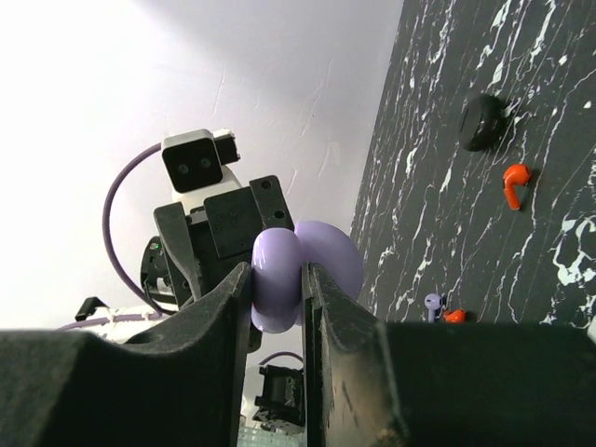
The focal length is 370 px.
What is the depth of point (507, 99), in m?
0.302
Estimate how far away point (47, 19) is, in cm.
68.6
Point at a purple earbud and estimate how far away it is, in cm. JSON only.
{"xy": [433, 300], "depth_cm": 35.0}
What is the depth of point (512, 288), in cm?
25.6
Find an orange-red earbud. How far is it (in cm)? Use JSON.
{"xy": [518, 174], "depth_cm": 25.6}
